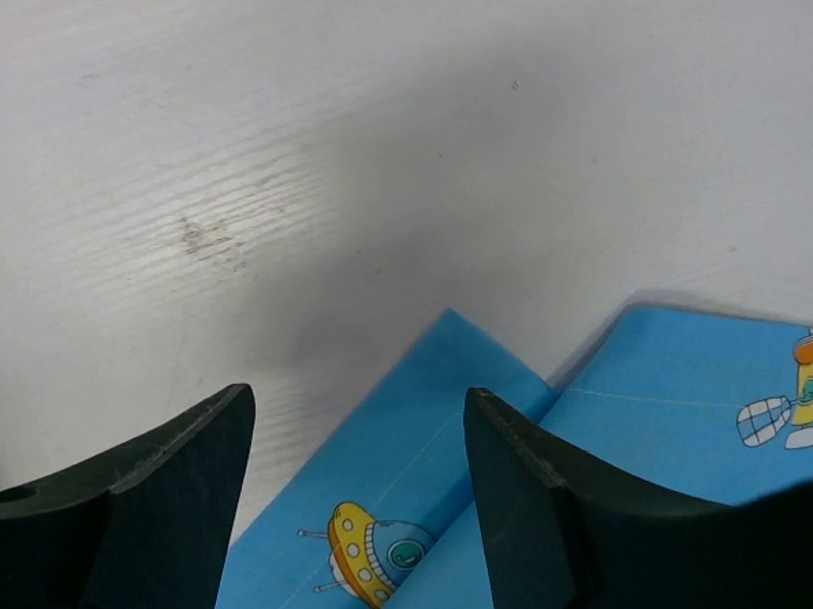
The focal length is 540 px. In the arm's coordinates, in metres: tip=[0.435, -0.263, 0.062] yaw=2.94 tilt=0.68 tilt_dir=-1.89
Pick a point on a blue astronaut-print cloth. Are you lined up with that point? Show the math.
Blue astronaut-print cloth: at (361, 518)
Where the gripper would land if it went straight down: (353, 366)
Error right in the picture ≈ 0.003 m
Error up in the picture ≈ -0.059 m
Picture right, in the arm's axes = (cos(yaw), sin(yaw)) = (cos(2.94), sin(2.94)) = (-0.980, 0.200)
Picture up, in the arm's axes = (-sin(yaw), cos(yaw)) = (-0.200, -0.980)
Move = error right × picture right + error up × picture up = 0.003 × (-0.980, 0.200) + (-0.059) × (-0.200, -0.980) = (0.009, 0.058) m
Target = tip + move = (0.435, -0.263) + (0.009, 0.058) = (0.444, -0.205) m
Distance to move = √(0.009² + 0.058²) = 0.059 m
Lined up (within 0.02 m)? 0.059 ≥ 0.02, so no
